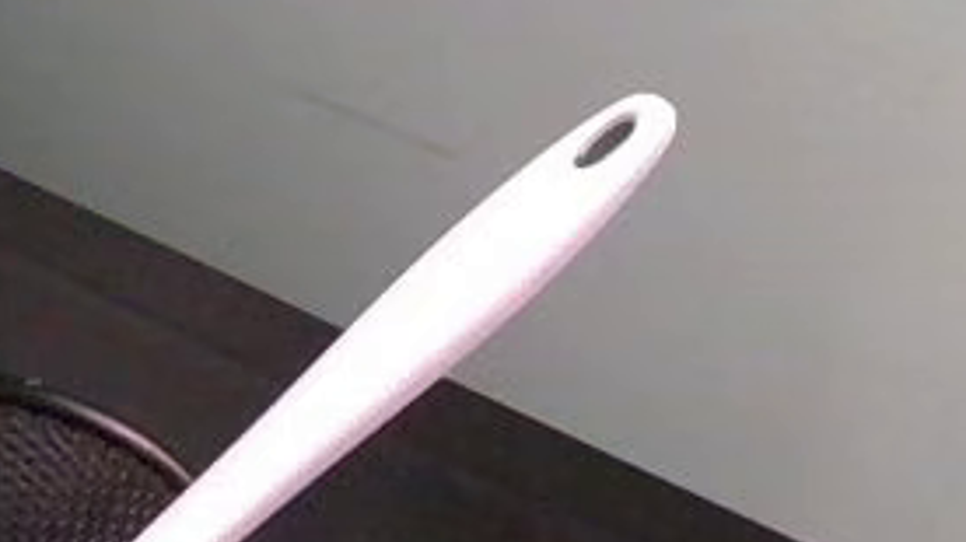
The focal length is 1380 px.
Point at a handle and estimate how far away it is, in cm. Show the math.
Pixel: (495, 260)
Opposite edges: (292, 386), (349, 452)
Apparent span = √((349 − 292)² + (452 − 386)²) = 87 px
Actual span ≈ 1.3 cm
Distance from the camera = focal length × actual span ÷ apparent span = 1380 × 1.3 ÷ 87 = 20.6 cm
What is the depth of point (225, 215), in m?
0.813
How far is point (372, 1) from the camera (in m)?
0.737
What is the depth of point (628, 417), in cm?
78.4
